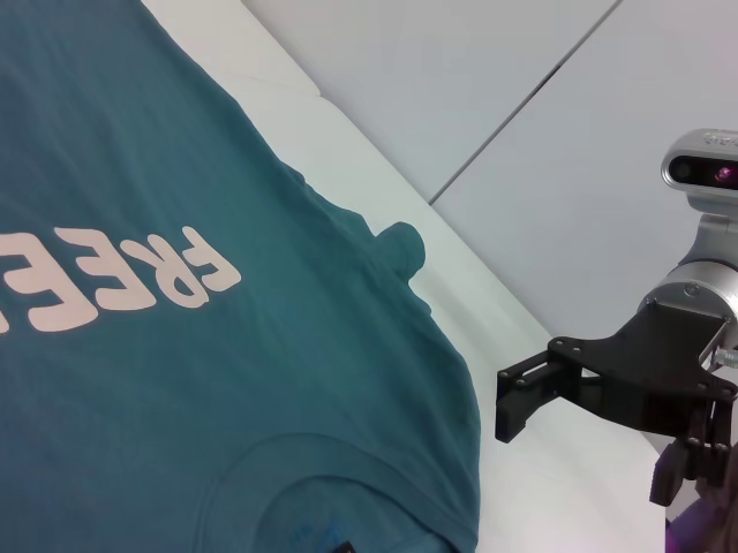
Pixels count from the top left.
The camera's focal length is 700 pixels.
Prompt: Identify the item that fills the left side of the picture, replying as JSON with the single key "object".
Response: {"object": "shirt"}

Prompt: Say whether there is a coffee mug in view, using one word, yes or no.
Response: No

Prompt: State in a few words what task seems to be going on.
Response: Handling or folding a garment

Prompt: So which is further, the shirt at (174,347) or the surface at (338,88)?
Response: the surface at (338,88)

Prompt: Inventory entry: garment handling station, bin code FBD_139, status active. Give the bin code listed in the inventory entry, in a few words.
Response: FBD_139

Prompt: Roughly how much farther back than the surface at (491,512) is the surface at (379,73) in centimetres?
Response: approx. 43 cm

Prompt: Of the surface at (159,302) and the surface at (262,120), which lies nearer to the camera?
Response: the surface at (159,302)

